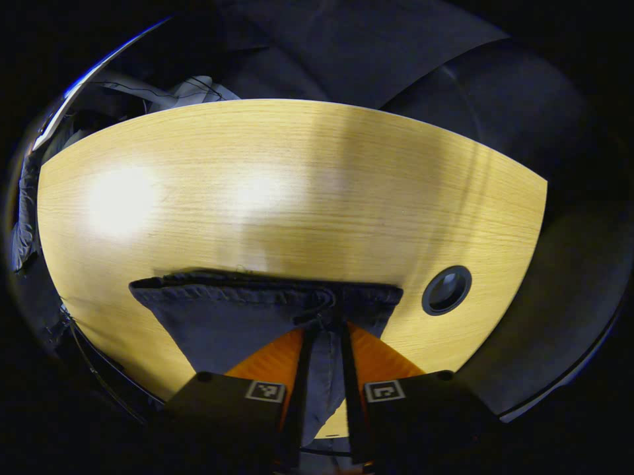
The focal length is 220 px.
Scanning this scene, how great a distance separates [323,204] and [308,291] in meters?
0.07

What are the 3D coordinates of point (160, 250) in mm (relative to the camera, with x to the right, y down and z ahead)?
(-140, 12, 150)

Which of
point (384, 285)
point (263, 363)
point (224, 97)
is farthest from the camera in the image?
point (224, 97)

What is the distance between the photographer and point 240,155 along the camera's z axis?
5.03 inches

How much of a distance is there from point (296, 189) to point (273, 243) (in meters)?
0.05

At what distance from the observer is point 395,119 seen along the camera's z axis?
0.391ft

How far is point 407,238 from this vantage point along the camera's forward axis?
0.495 ft

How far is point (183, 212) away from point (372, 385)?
0.17m

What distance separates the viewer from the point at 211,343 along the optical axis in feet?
0.57

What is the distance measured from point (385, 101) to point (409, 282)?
49.6 cm

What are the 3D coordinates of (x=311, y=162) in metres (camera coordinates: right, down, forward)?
(-0.004, -0.056, 0.131)

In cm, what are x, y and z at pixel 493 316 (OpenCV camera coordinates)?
(23.9, 12.4, 19.4)

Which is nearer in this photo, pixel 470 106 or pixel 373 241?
pixel 373 241

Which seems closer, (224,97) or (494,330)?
(494,330)

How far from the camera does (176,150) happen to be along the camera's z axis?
0.12m

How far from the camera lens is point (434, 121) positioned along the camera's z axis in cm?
34.7

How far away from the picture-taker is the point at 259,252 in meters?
0.15

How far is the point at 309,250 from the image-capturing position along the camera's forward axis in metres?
0.15

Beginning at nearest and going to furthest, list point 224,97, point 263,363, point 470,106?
point 263,363 → point 470,106 → point 224,97

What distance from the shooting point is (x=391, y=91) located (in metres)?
0.35

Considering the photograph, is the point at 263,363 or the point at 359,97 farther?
the point at 359,97

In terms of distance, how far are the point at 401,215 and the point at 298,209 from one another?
74mm

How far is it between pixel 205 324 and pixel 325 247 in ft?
0.47
